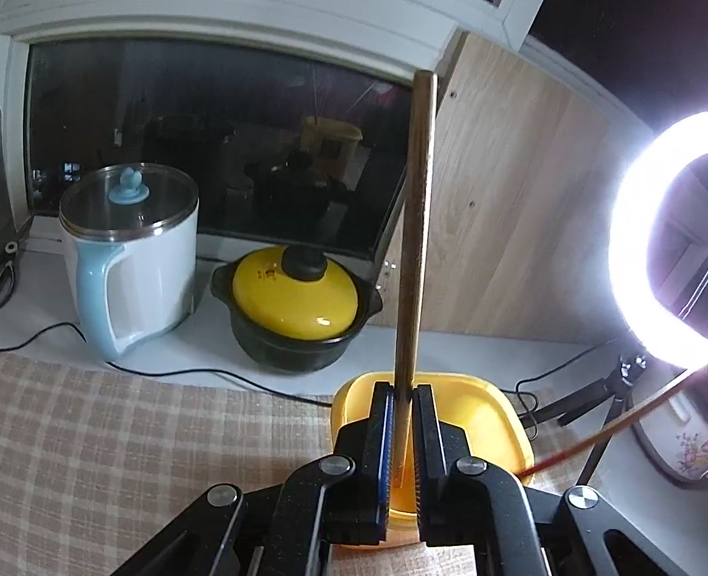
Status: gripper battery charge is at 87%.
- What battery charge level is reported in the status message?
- 87%
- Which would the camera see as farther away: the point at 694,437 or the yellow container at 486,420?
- Looks like the point at 694,437.
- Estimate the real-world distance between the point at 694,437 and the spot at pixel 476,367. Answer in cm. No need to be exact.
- Looks like 39 cm.
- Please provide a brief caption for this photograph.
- Gripper holding a stick on a kitchen counter
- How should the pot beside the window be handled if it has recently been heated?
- Protect the hands and lift it by both side handles, keeping it level so that the lid does not slide off.
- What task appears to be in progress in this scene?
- Moving a stick into or out of a container
